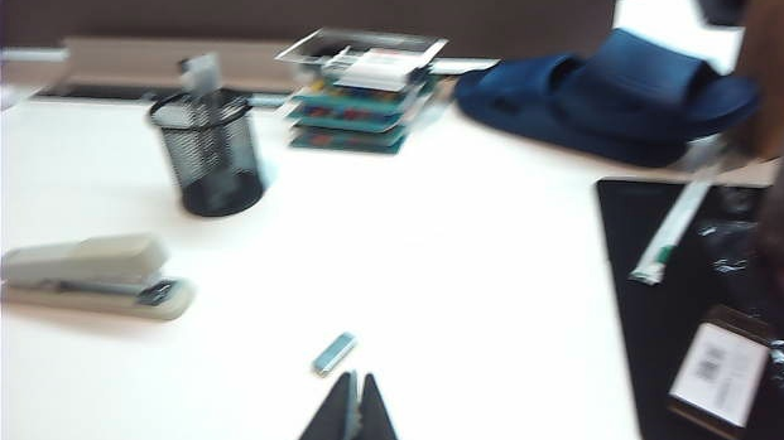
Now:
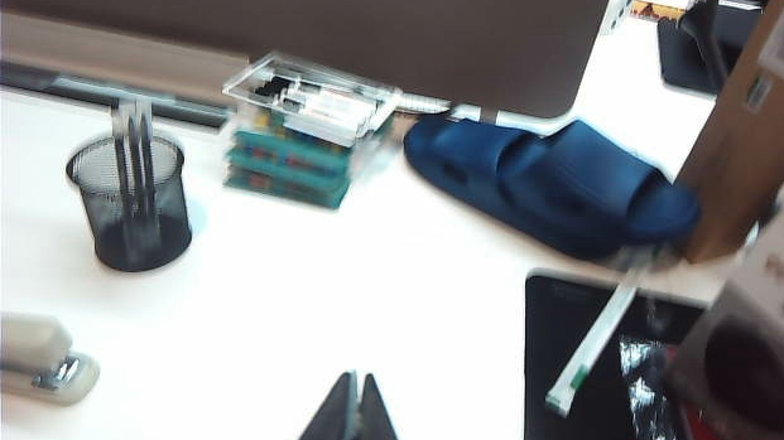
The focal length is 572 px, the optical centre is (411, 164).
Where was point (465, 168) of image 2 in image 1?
[516, 98]
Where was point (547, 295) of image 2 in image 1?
[618, 194]
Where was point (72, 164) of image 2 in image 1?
[153, 111]
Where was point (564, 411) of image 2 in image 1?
[652, 280]
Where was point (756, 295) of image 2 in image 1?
out of view
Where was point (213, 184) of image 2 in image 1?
[280, 146]
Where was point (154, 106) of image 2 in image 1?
hidden
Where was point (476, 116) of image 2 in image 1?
hidden
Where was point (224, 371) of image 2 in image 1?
[310, 281]
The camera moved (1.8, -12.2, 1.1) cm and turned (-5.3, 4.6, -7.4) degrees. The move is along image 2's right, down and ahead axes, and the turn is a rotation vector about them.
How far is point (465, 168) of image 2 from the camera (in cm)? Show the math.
In image 1: (516, 98)
Lens distortion: small
Without the rotation = (516, 98) rotated by (5.3, -4.6, 7.4) degrees = (481, 56)
Parallax in y = 56 - 168 = -112 px
Pixels from centre = 56 - 164 = -108 px
Depth = (focal length * move down - pixels from centre * move ahead) / parallax = (572 * (-12.2) - (-108) * 1.1) / (-112) = (-6978.4 - (-118.8)) / (-112) = -6859.6 / (-112) = 61.2 cm
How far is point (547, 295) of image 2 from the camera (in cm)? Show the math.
In image 1: (618, 194)
Lens distortion: small
Without the rotation = (618, 194) rotated by (5.3, -4.6, 7.4) degrees = (565, 164)
Parallax in y = 164 - 295 = -131 px
Pixels from centre = 164 - 164 = 0 px
Depth = (focal length * move down - pixels from centre * move ahead) / parallax = (572 * (-12.2) - 0 * 1.1) / (-131) = (-6978.4 - 0) / (-131) = -6978.4 / (-131) = 53.3 cm
